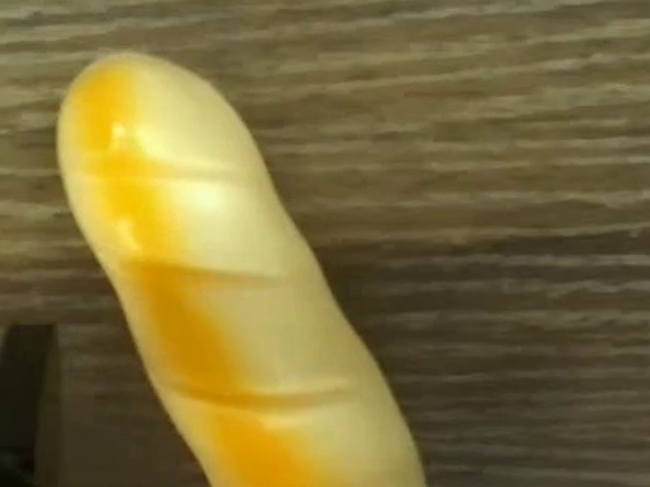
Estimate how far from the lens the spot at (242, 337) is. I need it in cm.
16.9cm
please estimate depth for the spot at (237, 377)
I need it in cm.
16.9cm
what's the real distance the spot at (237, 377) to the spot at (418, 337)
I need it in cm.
4.0cm
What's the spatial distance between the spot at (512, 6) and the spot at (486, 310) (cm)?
5.1cm
